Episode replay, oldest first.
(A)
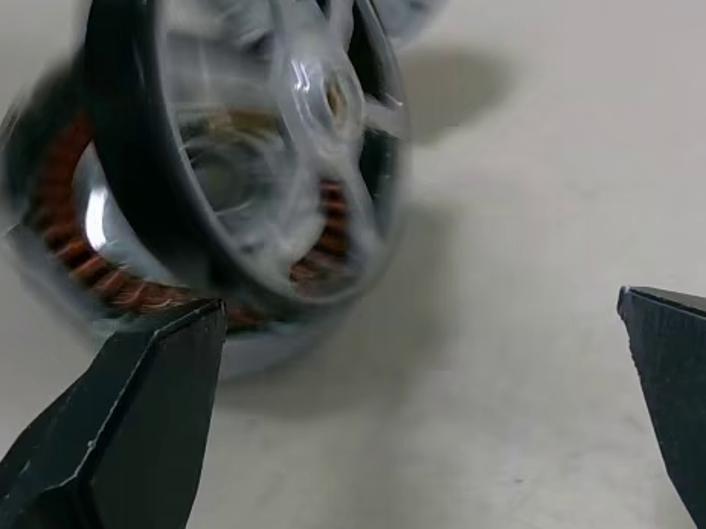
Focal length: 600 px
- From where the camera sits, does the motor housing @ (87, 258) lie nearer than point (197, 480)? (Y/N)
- N
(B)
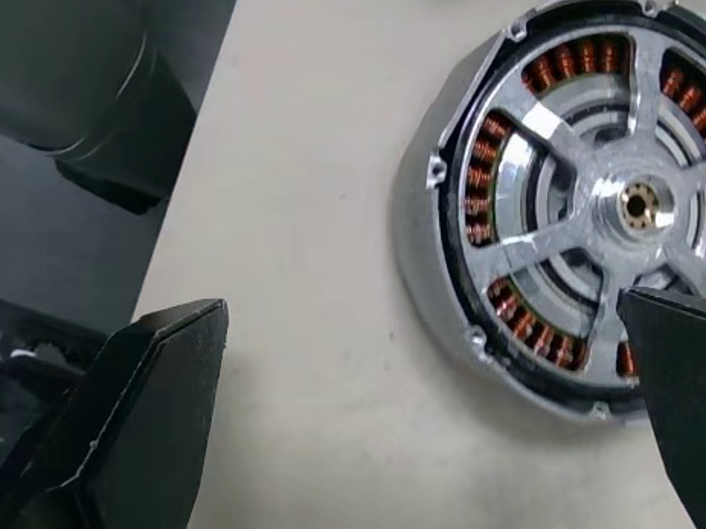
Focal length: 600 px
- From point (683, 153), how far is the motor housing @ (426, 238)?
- roughly 2.6 inches
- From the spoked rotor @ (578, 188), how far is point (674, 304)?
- Best guess: 1.8 inches.
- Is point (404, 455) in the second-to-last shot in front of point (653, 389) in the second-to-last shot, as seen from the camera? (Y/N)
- N
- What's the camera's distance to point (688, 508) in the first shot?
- Maybe 3.3 inches.
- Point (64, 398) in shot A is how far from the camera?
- 2.6 inches or so.
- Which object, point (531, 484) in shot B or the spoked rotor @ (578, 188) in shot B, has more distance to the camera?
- Point (531, 484) in shot B is further away.
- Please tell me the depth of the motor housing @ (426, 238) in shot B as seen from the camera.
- It's about 5.1 inches away.
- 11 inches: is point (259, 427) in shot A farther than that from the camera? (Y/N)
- N
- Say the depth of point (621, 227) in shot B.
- Looks like 5.1 inches.
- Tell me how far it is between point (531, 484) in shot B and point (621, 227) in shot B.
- My estimate is 2.8 inches.
